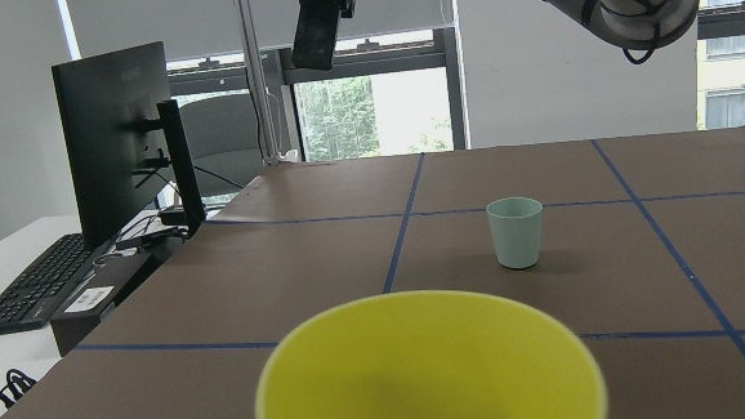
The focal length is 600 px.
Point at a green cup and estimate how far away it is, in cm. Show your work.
Pixel: (516, 218)
Opposite edges: (514, 197), (514, 268)
Size in pixels = 268 − 197 = 71 px
Real size ≈ 10.4 cm
Distance from the camera = focal length × real size / size in pixels = 600 × 10.4 / 71 = 87.9 cm
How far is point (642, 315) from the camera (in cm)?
70.5
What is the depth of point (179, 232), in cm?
130.3
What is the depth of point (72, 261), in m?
1.292
